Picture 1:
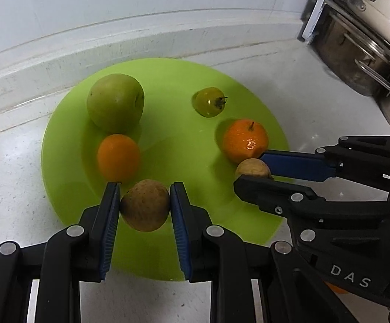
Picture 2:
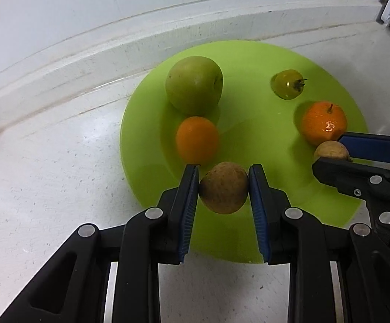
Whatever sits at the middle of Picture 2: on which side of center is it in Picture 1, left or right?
Left.

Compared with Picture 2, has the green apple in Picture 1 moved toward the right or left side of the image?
Left.

